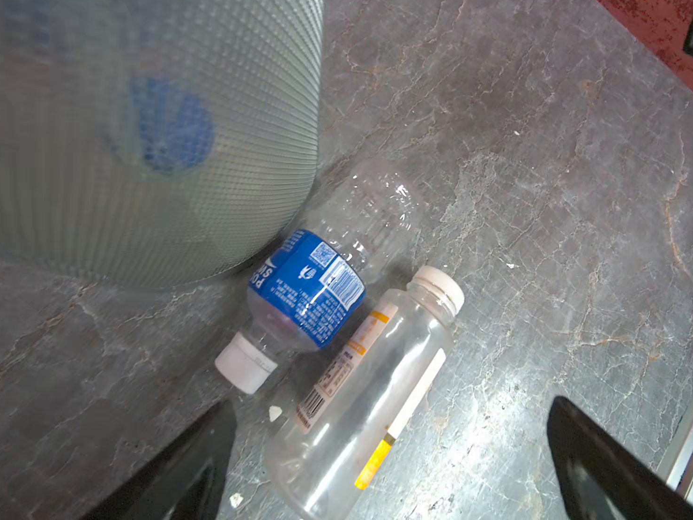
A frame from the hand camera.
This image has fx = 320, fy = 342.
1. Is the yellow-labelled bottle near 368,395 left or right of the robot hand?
left
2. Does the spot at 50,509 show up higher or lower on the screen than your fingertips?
lower
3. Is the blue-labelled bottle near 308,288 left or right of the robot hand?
left
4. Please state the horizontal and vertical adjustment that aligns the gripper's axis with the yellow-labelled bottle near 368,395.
1.1 cm to the left; 6.8 cm down
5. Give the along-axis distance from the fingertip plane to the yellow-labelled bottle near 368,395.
6.2 cm
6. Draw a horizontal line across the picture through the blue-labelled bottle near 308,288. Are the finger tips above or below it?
below
